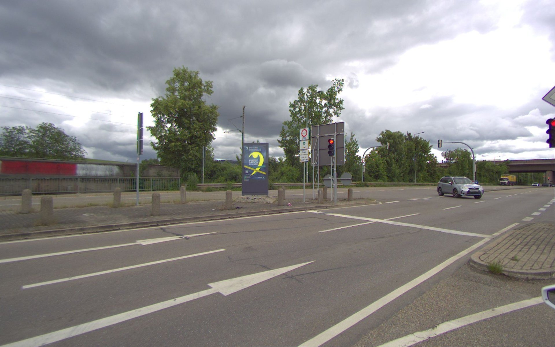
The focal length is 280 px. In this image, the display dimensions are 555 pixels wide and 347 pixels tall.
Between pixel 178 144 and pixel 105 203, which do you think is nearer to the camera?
pixel 105 203

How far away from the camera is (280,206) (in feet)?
38.0

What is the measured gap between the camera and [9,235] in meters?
6.19

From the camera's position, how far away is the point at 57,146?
140 feet

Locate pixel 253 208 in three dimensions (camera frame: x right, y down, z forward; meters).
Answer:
(-1.01, 1.20, 10.82)

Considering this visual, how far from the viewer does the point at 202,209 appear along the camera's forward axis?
34.4 ft

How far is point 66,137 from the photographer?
45.3 metres

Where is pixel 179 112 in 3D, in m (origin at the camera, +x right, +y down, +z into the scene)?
(-8.87, -5.31, 25.10)

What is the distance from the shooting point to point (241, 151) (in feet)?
49.0

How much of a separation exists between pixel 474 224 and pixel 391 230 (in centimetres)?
324

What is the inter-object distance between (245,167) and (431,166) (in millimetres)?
68735

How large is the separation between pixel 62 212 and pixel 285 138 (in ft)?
91.7

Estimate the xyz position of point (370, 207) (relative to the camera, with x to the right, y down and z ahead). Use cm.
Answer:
(416, 141, 1307)

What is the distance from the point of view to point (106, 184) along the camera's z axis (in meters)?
26.0

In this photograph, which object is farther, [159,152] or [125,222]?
[159,152]

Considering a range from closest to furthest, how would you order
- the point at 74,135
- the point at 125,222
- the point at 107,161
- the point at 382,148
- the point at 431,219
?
1. the point at 125,222
2. the point at 431,219
3. the point at 107,161
4. the point at 74,135
5. the point at 382,148

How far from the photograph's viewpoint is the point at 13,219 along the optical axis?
7.70m

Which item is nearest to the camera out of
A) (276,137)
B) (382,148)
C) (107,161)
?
(107,161)

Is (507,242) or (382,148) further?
(382,148)

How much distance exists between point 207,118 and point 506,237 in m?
23.8

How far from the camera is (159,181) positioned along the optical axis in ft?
72.8

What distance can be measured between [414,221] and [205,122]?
21.7 metres

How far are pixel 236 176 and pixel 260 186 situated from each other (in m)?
14.1
